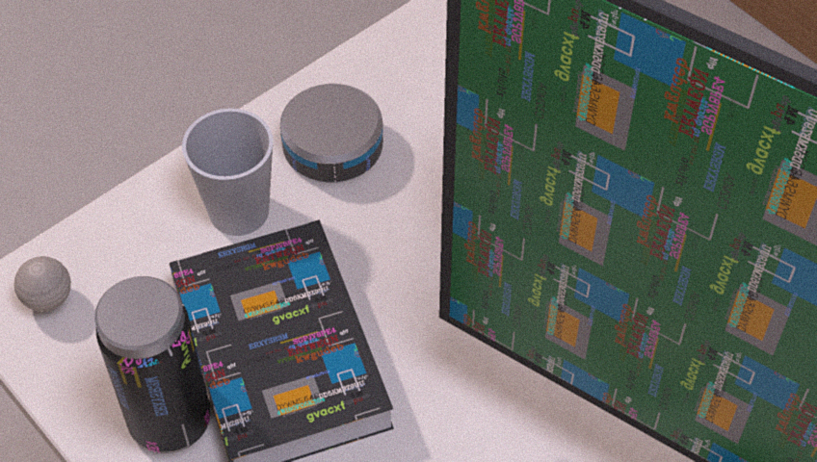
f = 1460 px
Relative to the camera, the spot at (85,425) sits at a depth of 1078 millimeters.
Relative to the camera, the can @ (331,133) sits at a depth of 1192 millimeters.
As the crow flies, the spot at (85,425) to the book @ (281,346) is 157 millimeters.
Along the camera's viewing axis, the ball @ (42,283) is 1104 millimeters out.
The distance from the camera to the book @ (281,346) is 1079 millimeters.
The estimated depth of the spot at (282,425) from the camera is 1041 millimeters.
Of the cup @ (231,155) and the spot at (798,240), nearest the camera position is the spot at (798,240).
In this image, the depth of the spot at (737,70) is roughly 674 millimeters.
